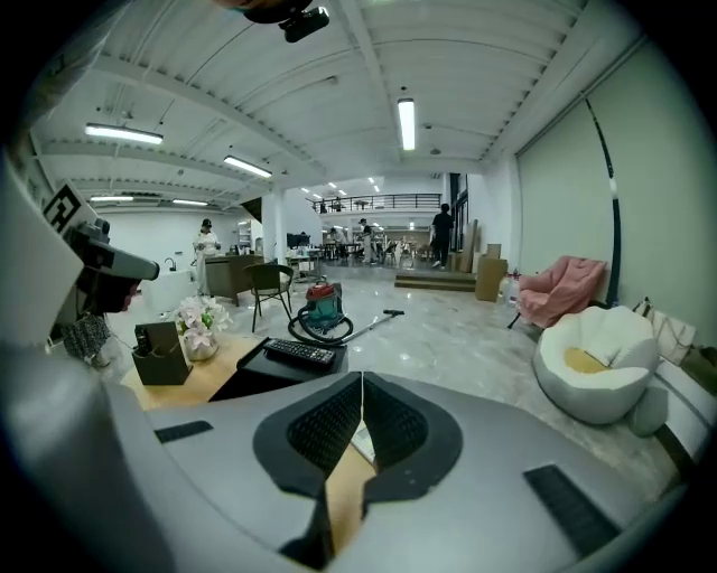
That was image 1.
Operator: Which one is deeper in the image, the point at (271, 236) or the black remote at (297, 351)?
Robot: the point at (271, 236)
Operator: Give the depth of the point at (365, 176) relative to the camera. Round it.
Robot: approx. 12 feet
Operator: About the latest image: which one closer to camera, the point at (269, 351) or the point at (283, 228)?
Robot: the point at (269, 351)
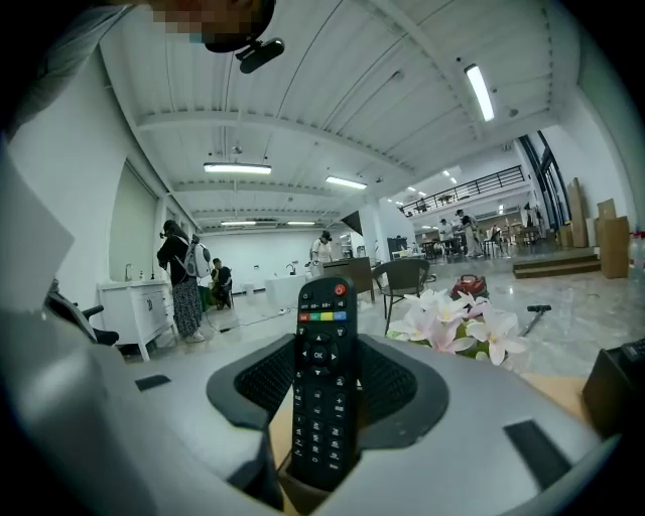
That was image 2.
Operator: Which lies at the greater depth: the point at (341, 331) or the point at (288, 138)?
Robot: the point at (288, 138)
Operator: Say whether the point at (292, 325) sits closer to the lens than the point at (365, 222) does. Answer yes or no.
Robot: yes
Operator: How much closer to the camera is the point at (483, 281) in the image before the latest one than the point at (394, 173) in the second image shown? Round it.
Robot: 3 feet
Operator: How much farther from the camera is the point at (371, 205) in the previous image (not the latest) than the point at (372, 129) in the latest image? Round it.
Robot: 10 feet
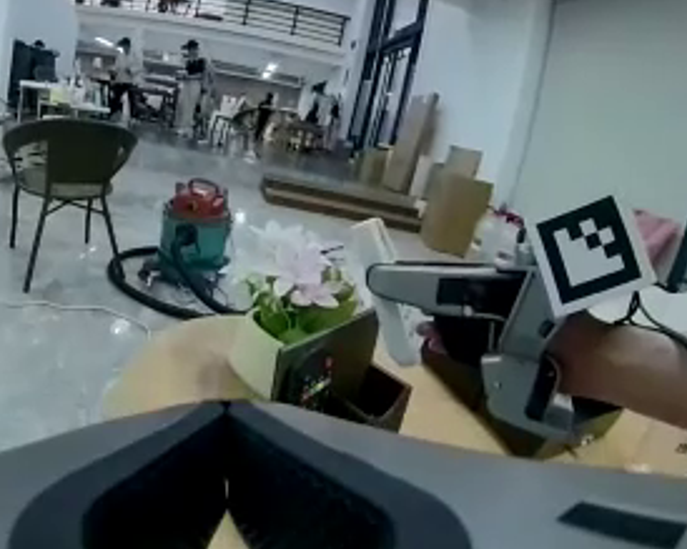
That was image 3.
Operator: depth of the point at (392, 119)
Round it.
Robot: approx. 18 feet
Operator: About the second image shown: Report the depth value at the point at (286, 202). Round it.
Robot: approx. 15 feet
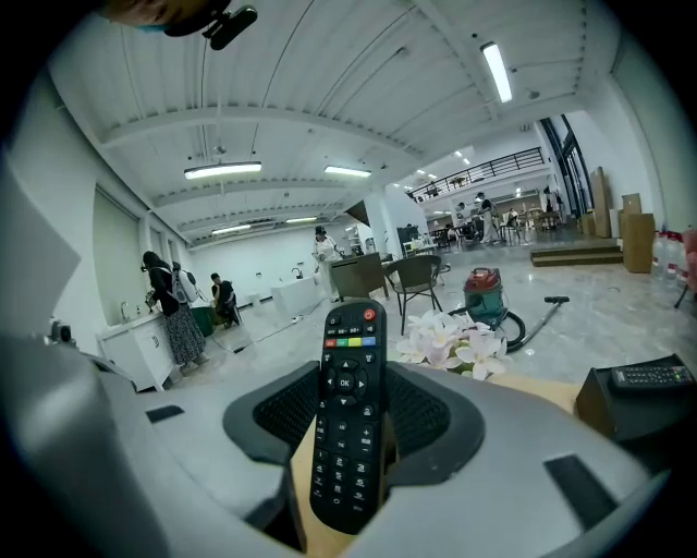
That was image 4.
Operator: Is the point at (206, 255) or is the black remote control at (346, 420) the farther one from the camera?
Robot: the point at (206, 255)
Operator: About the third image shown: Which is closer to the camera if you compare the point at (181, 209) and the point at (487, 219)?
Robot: the point at (181, 209)
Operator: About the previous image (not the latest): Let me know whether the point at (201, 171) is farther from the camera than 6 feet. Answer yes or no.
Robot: yes
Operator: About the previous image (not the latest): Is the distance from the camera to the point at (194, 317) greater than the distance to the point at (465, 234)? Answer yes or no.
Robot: no
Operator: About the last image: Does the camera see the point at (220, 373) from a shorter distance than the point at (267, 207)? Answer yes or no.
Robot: yes
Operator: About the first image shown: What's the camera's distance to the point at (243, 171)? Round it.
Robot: approx. 11 feet
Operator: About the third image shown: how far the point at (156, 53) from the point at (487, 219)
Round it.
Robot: approx. 16 feet
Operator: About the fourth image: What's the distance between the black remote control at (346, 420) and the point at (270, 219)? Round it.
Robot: approx. 19 feet
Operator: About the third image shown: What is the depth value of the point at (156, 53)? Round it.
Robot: approx. 14 feet
